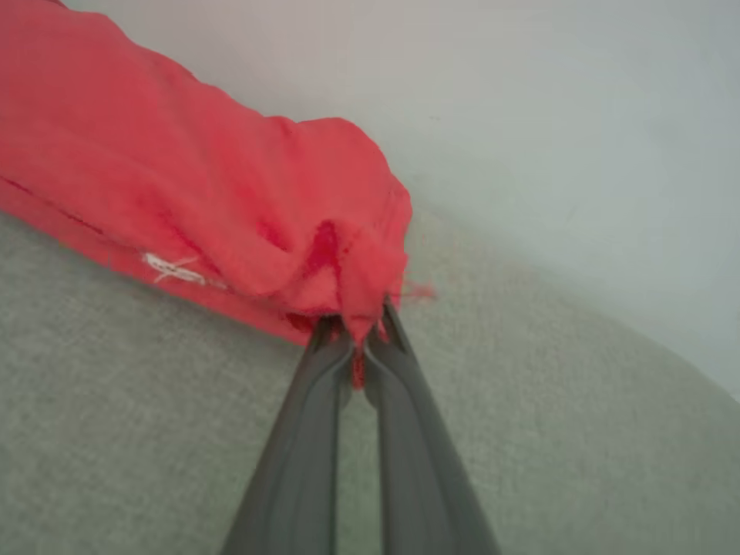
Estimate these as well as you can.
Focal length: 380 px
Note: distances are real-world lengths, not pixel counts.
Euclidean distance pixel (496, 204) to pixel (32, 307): 37.1 centimetres
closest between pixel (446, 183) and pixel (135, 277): pixel (135, 277)
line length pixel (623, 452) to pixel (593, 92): 26.3 centimetres
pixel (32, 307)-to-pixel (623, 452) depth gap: 6.4 centimetres
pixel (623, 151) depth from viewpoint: 32.2 centimetres
